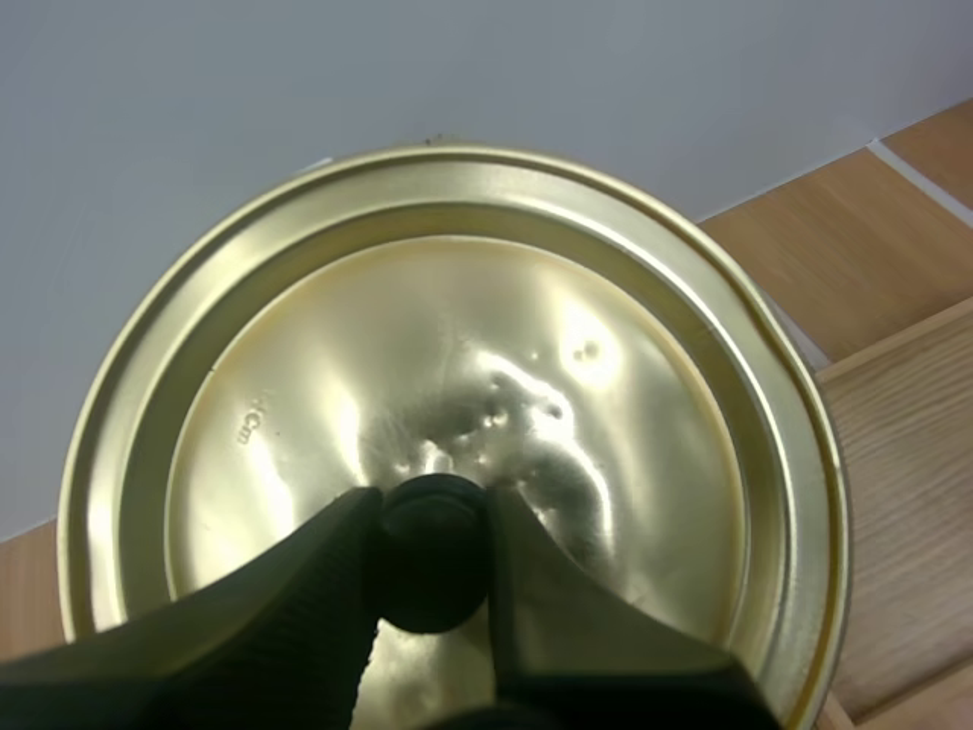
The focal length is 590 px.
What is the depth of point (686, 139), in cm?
36.7
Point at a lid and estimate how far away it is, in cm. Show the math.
Location: (497, 318)
Endpoints: (102, 369), (838, 462)
Span in pixels = √((838 - 102)² + (462 - 369)²) = 742 px
Physical span ≈ 16.5 cm
Distance = focal length · physical span / span in pixels = 590 · 16.5 / 742 = 13.1 cm
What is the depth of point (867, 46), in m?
0.372
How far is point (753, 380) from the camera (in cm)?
12.9
